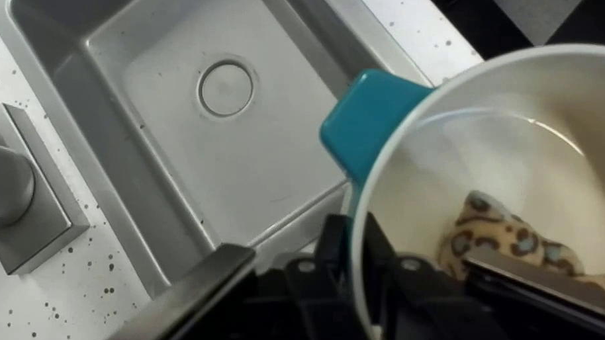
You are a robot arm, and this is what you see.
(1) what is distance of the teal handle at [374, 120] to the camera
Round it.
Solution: Its depth is about 16 cm.
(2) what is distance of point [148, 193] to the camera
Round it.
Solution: Its depth is about 33 cm.
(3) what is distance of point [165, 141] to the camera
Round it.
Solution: Its depth is about 37 cm.
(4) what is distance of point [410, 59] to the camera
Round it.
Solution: Its depth is about 27 cm.
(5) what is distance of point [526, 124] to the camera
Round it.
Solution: Its depth is about 19 cm.
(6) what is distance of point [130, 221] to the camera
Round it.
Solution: Its depth is about 29 cm.
